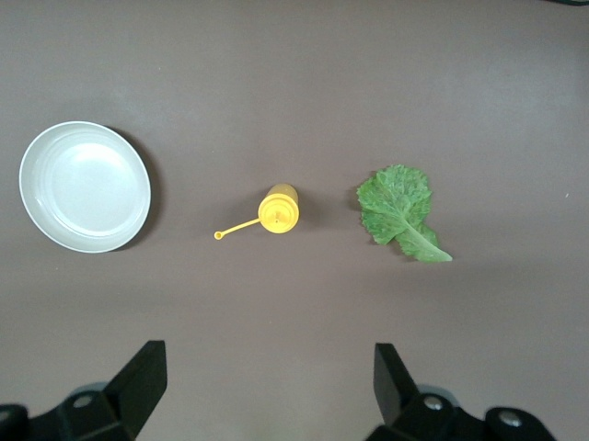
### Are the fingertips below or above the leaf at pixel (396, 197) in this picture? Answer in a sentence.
In the picture, the fingertips are below the leaf at pixel (396, 197).

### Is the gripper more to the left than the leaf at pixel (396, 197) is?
yes

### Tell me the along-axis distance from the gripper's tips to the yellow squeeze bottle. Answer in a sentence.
The gripper's remaining advance to be level with the yellow squeeze bottle is 25.0 cm.

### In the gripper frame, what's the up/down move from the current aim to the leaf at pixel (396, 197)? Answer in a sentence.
On the wrist cam picture, the leaf at pixel (396, 197) is away from where the fingers aim, vertically, by 5.4 cm up.

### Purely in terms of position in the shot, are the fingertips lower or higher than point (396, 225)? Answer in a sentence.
In the shot, the fingertips appear lower than point (396, 225).

